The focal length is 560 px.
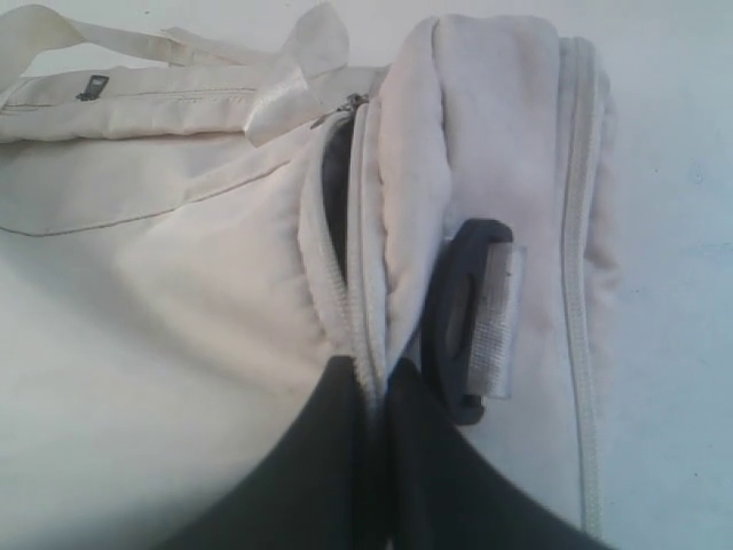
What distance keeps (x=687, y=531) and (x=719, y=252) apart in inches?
6.18

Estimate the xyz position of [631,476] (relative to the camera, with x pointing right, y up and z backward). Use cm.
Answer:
(13.8, -11.7, -29.5)

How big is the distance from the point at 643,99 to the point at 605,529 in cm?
27.4

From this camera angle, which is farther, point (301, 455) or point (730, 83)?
point (730, 83)

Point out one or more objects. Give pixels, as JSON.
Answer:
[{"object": "black strap ring", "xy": [458, 321]}]

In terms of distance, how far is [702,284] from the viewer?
13.06 inches

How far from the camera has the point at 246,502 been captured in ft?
0.23

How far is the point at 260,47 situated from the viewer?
460mm

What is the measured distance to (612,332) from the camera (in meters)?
0.33

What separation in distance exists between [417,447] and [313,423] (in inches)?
0.68

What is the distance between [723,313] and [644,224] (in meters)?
0.07

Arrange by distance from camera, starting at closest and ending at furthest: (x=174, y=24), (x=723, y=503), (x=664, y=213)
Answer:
1. (x=723, y=503)
2. (x=664, y=213)
3. (x=174, y=24)

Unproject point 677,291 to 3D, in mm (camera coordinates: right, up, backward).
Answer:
(182, -24, -332)

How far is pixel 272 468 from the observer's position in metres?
0.08

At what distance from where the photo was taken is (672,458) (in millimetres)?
296

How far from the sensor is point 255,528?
2.47 inches

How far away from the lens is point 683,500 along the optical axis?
287 mm

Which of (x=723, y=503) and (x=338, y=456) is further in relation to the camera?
(x=723, y=503)
